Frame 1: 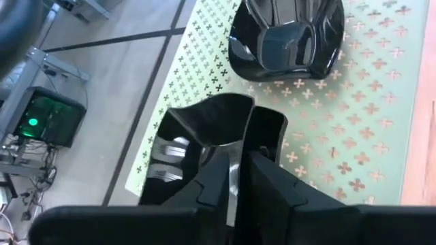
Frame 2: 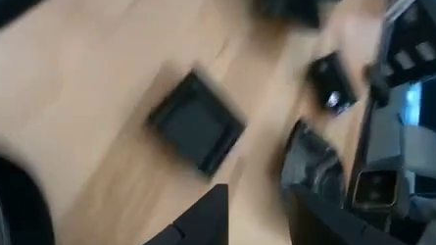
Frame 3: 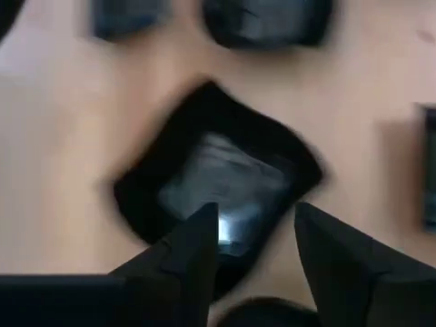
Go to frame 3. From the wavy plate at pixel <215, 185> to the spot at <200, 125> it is 4 cm.
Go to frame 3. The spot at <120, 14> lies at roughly 21 cm from the camera.
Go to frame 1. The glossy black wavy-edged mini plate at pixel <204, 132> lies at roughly 15 cm from the camera.
